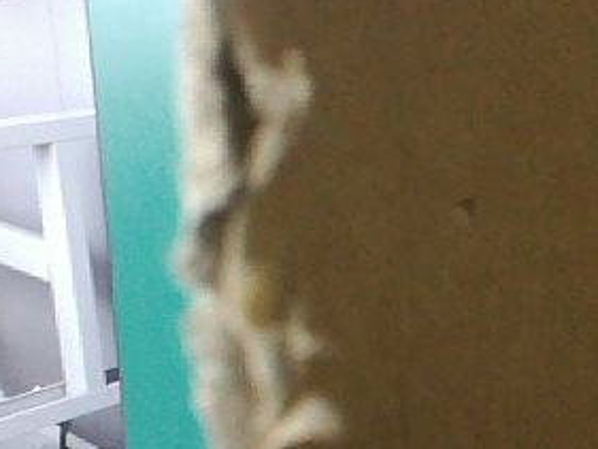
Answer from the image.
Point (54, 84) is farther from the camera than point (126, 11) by 1.80 meters.
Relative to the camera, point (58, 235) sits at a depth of 2.06 meters.
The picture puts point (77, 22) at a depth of 2.17 meters.
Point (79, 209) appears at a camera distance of 2.07 meters.
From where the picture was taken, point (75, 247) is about 2.07 meters away.
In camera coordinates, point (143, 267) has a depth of 0.54 meters.
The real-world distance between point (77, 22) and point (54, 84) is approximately 0.19 meters.
